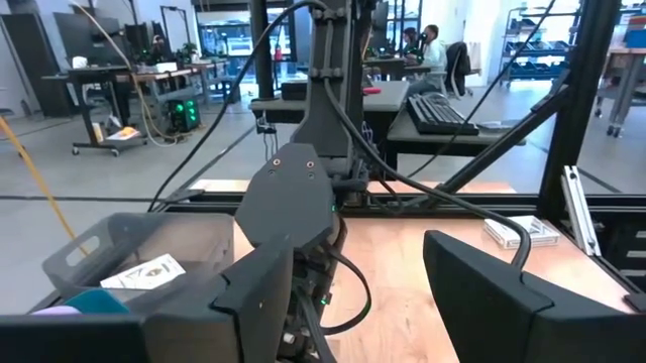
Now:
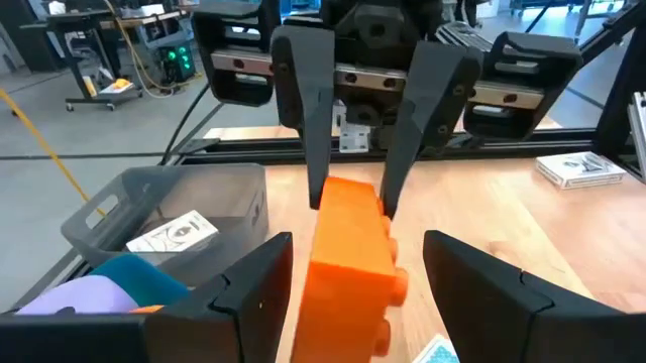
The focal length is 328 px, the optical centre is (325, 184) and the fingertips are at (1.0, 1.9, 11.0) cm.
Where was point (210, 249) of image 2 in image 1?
[175, 290]
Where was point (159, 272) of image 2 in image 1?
[125, 308]
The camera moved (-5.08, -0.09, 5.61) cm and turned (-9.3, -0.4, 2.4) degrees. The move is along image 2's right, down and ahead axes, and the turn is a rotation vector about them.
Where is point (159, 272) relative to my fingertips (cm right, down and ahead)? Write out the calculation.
Same point in image 1: (125, 308)
Lens distortion: small, but the shift is too small to rely on once the turn is undone
Estimated depth ≈ 29.0 cm
Right of the camera ≈ -14.8 cm
Down from the camera ≈ 7.9 cm
From the fingertips = (right, down, depth) − fingertips = (-14.8, 7.9, 29.0) − (1.0, 1.9, 11.0) = (-15.8, 6.0, 18.0) cm
Would closing now pinch that exact spot? no
